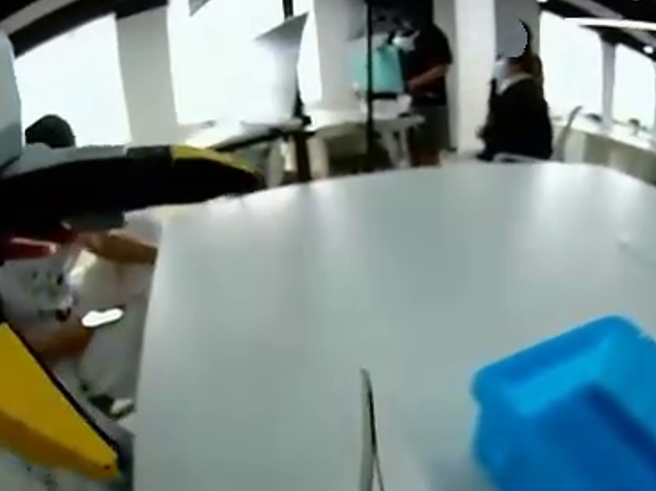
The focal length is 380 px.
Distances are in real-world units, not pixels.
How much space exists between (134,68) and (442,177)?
390.2 centimetres

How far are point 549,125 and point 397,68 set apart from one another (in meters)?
0.795

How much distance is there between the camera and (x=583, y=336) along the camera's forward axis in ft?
0.580

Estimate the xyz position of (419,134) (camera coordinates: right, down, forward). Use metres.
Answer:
(0.562, -0.740, 2.348)

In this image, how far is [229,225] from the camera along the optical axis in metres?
0.562

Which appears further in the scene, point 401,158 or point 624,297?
point 401,158

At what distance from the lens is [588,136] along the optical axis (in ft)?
8.018

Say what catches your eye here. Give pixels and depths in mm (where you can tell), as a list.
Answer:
- container [637,477]: 125 mm
- tweezers [367,450]

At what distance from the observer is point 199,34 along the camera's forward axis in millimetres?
3361

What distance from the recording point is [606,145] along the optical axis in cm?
241.5

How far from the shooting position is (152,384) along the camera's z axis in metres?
0.252

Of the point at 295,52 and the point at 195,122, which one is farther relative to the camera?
the point at 195,122

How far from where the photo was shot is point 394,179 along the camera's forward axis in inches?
28.47

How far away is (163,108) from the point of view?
3.565m

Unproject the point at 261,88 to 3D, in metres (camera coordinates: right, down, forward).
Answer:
(-0.164, -0.387, 0.856)

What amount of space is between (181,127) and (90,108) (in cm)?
110.7

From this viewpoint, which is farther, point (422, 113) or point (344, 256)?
point (422, 113)

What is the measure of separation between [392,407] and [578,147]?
3142mm
